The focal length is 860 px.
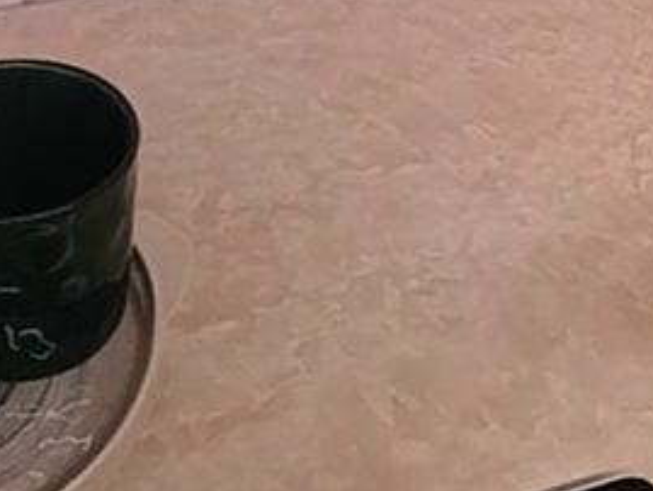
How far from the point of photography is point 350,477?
0.306 meters

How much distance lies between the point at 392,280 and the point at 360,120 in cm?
12.0

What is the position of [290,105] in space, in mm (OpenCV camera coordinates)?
(-20, -76, 466)

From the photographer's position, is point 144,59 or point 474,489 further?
point 144,59

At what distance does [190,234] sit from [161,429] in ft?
0.341

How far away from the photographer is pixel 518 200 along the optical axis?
17.29 inches

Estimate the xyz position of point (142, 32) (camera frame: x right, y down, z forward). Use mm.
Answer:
(-112, -129, 501)

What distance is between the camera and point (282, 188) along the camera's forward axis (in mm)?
416

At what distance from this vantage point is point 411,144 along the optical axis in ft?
1.504

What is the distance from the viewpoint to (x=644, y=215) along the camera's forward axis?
0.449 metres

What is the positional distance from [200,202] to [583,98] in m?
0.267

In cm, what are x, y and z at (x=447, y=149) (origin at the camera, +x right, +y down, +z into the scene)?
(6.6, -5.2, 46.1)

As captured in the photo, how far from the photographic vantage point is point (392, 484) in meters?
0.306

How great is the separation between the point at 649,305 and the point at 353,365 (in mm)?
158

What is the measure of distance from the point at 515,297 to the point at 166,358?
0.527 ft

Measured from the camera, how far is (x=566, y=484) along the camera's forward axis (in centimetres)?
31.4

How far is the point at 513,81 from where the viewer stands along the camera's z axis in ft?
1.731

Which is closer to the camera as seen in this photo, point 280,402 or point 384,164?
point 280,402

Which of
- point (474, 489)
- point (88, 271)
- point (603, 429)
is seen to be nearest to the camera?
point (88, 271)

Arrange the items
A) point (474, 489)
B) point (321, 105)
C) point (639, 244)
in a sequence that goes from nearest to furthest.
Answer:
1. point (474, 489)
2. point (639, 244)
3. point (321, 105)

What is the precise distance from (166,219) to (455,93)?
20.4 cm

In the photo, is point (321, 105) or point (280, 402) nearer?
point (280, 402)

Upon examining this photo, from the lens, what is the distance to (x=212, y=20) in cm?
52.0
